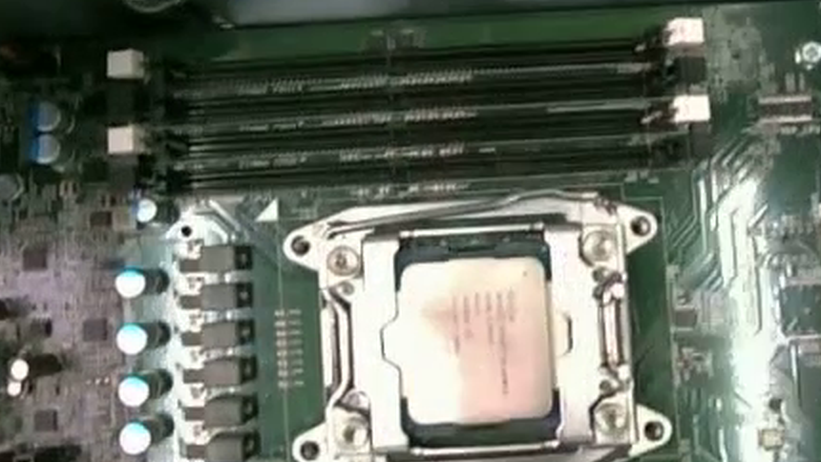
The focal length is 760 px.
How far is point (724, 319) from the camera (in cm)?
21.0
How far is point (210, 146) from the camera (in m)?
0.209
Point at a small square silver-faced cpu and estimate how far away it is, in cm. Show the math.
Location: (476, 329)
Opposite edges: (323, 347), (628, 330)
Size in the image = sqrt((628 - 323)**2 + (347 - 330)**2) = 305 px
Actual size ~ 8.2 cm
Distance = focal length * actual size / size in the image = 760 * 8.2 / 305 = 20.4 cm
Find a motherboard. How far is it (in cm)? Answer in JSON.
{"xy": [226, 300], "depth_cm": 20.3}
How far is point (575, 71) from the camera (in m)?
0.211
